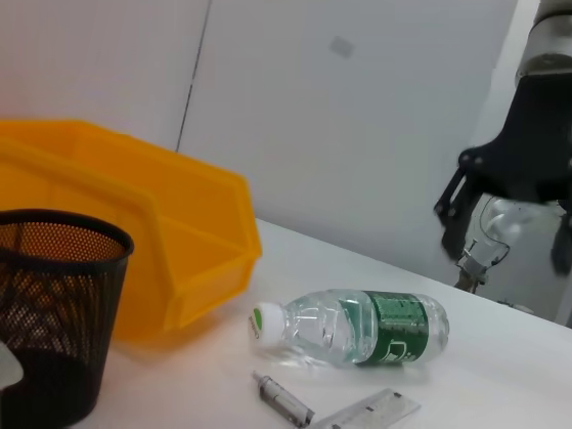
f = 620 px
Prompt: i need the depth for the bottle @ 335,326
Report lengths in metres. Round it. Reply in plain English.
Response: From the lens, the bottle @ 335,326 is about 0.50 metres away.

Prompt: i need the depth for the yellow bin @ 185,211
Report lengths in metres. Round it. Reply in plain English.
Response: From the lens, the yellow bin @ 185,211 is about 0.56 metres away.

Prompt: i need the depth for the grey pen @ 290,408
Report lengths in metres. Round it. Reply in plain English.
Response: From the lens, the grey pen @ 290,408 is about 0.43 metres away.

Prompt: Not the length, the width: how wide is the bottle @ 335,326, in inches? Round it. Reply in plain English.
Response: The span of the bottle @ 335,326 from edge to edge is 2 inches.

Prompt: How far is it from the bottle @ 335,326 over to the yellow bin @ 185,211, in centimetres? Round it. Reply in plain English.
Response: The distance of the bottle @ 335,326 from the yellow bin @ 185,211 is about 17 centimetres.

